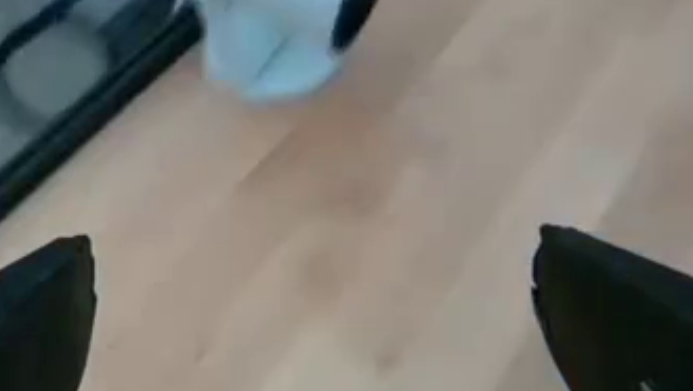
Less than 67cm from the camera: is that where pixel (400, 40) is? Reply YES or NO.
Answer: YES
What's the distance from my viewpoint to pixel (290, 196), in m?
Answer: About 0.430m
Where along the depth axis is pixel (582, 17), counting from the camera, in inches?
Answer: About 19.5in
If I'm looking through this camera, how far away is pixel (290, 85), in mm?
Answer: About 462mm
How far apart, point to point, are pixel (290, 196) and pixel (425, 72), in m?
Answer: About 0.131m
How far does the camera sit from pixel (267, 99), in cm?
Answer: About 46.3cm
